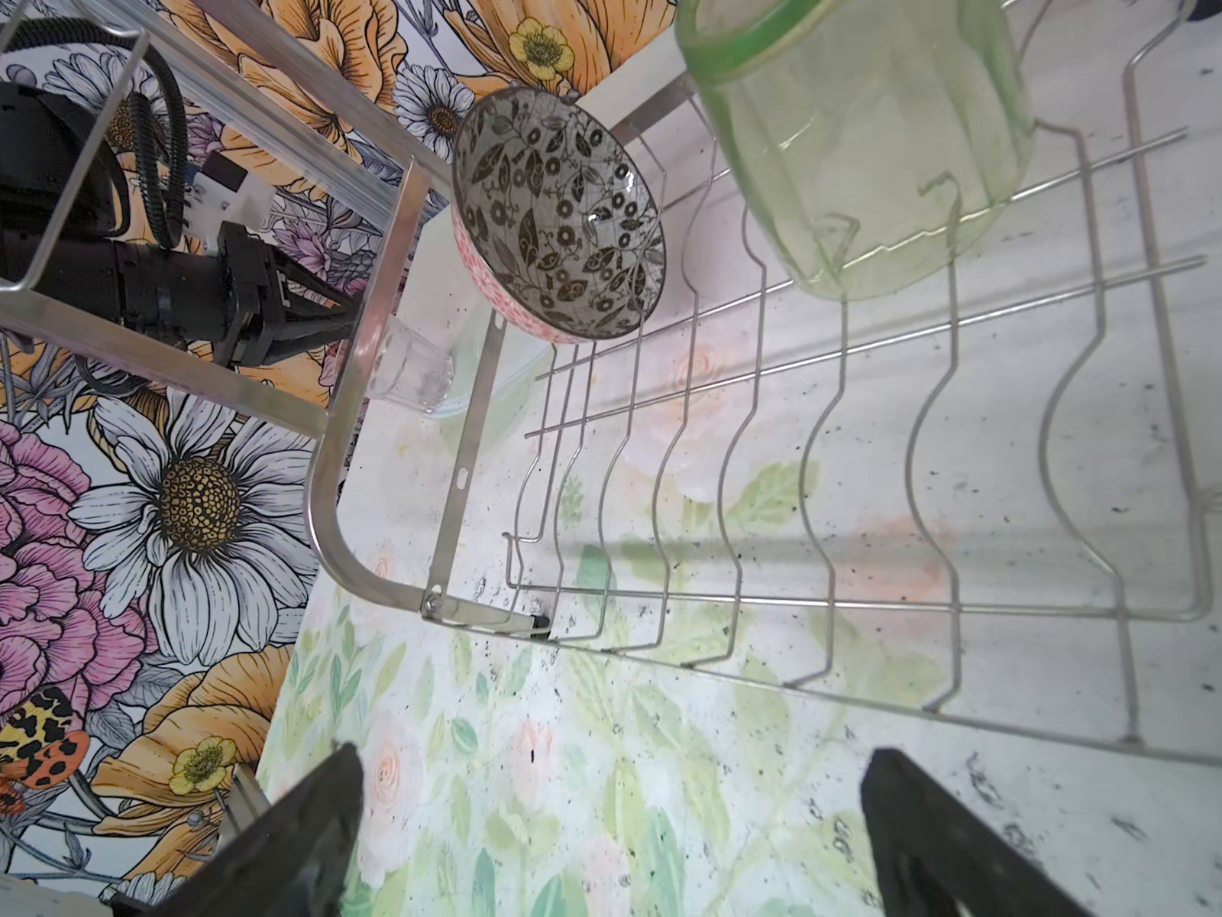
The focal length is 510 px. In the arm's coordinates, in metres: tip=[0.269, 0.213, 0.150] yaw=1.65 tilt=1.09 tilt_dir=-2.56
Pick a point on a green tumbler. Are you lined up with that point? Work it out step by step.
Green tumbler: pixel (862, 134)
Spot straight below the gripper: (867, 755)
Error right in the image ~ 0.063 m
Error up in the image ~ 0.140 m
Image right, in the arm's axes = (cos(yaw), sin(yaw)) = (cos(1.65), sin(1.65)) = (-0.079, 0.997)
Image up, in the arm's axes = (-sin(yaw), cos(yaw)) = (-0.997, -0.079)
Move = error right * image right + error up * image up = 0.063 * (-0.079, 0.997) + 0.140 * (-0.997, -0.079) = (-0.145, 0.052) m
Target = tip + move = (0.269, 0.213) + (-0.145, 0.052) = (0.124, 0.265) m
Length of the move = sqrt((-0.145)**2 + 0.052**2) = 0.154 m
Lined up (within 0.02 m)? 0.154 >= 0.02, so no
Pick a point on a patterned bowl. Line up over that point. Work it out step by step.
Patterned bowl: pixel (557, 215)
Spot straight below the gripper: (867, 755)
Error right in the image ~ -0.090 m
Error up in the image ~ 0.262 m
Image right, in the arm's axes = (cos(yaw), sin(yaw)) = (cos(1.65), sin(1.65)) = (-0.079, 0.997)
Image up, in the arm's axes = (-sin(yaw), cos(yaw)) = (-0.997, -0.079)
Move = error right * image right + error up * image up = -0.090 * (-0.079, 0.997) + 0.262 * (-0.997, -0.079) = (-0.254, -0.110) m
Target = tip + move = (0.269, 0.213) + (-0.254, -0.110) = (0.015, 0.103) m
Length of the move = sqrt((-0.254)**2 + (-0.110)**2) = 0.277 m
Lined up before the move (within 0.02 m)? 0.277 >= 0.02, so no
